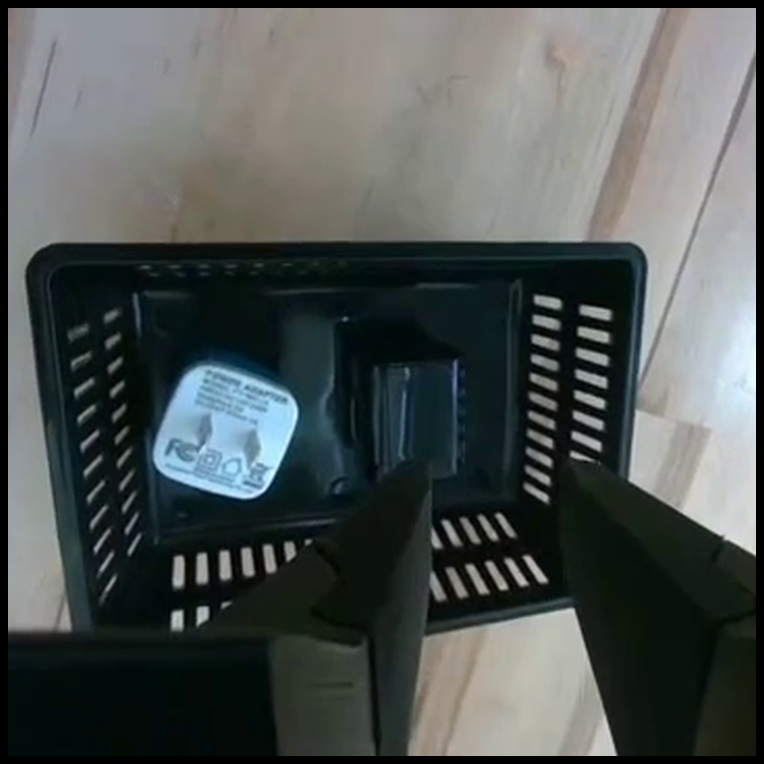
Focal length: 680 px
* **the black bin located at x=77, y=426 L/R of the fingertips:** Left
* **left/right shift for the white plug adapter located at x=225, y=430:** Left by 2.7 in
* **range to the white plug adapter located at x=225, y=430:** 7.1 in
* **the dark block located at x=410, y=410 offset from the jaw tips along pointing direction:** 4.0 in
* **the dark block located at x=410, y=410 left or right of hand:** Left
